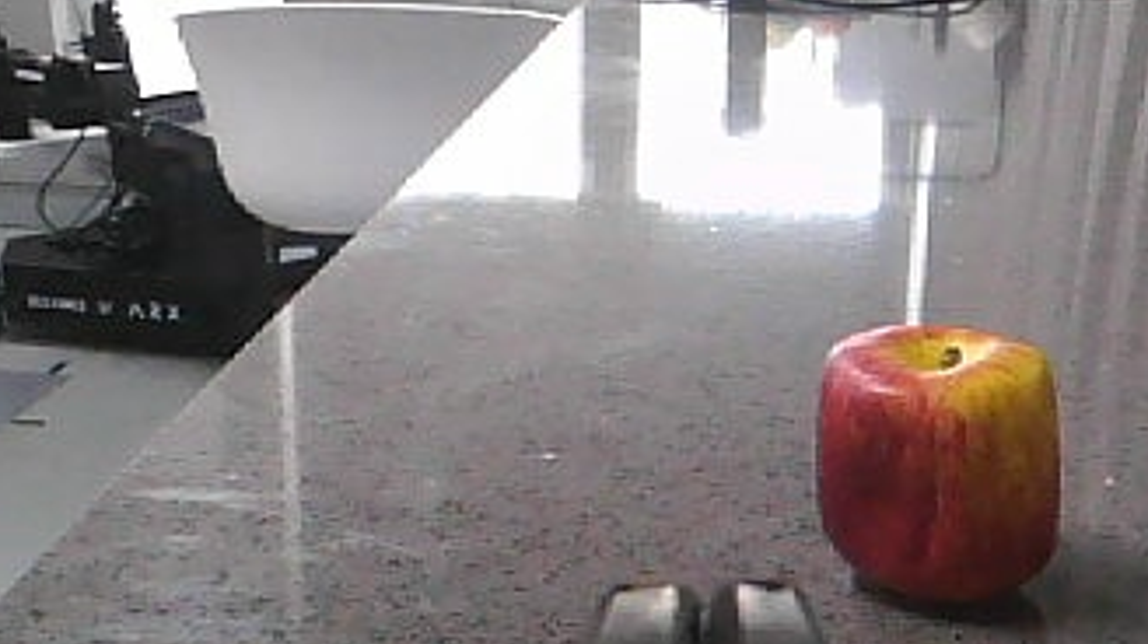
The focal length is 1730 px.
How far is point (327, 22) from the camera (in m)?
2.502
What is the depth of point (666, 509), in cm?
50.2
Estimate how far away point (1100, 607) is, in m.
0.450
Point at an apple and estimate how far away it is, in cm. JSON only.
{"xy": [939, 418], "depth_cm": 43.2}
